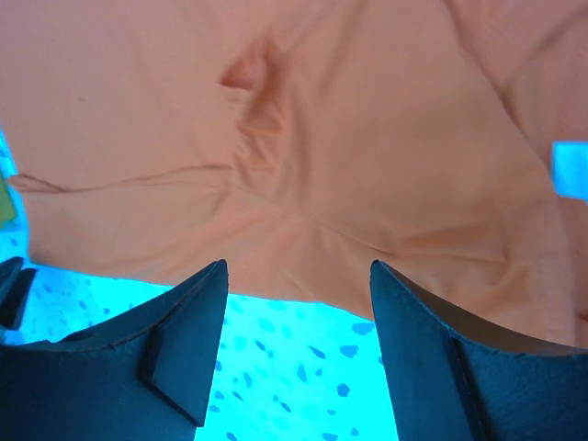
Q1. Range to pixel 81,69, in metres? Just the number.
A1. 0.344

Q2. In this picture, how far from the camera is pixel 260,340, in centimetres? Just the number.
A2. 33.3

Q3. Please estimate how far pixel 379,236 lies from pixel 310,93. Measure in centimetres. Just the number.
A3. 10.5

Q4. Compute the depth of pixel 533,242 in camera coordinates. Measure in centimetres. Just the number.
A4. 19.6

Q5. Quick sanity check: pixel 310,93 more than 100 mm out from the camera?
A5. yes

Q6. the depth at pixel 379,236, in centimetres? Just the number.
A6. 24.2

